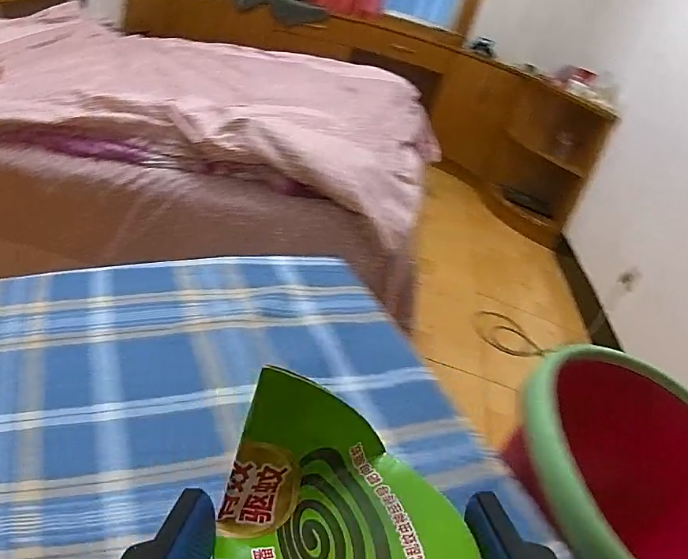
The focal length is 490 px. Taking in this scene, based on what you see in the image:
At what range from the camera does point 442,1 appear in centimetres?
308.2

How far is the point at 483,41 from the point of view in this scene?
9.628 feet

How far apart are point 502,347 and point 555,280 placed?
2.643ft

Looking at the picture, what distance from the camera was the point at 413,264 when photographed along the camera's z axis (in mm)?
846

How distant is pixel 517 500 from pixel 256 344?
19.5cm

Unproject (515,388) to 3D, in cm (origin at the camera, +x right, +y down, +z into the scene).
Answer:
(50.1, 30.2, 132.5)

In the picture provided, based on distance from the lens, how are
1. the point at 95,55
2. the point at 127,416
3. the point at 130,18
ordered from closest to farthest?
the point at 127,416
the point at 95,55
the point at 130,18

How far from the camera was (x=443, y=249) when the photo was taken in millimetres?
1996

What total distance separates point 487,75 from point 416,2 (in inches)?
38.40

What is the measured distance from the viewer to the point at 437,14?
10.299ft

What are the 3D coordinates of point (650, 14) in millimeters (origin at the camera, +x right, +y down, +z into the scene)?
(1486, -1418, 1808)

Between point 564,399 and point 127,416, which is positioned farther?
point 564,399

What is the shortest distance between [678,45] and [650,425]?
1.97 meters

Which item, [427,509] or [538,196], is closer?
[427,509]

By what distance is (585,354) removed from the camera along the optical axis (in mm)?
371

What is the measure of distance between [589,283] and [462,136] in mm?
1374

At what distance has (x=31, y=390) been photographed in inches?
9.25

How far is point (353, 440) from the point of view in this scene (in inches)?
4.63

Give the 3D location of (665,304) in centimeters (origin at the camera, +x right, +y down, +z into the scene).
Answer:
(102.0, 3.2, 130.5)

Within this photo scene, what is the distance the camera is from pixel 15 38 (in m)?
1.57

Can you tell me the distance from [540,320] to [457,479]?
1608 mm

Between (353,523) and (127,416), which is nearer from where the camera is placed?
(353,523)

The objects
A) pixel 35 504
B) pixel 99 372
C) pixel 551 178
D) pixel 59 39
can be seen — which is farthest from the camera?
pixel 551 178
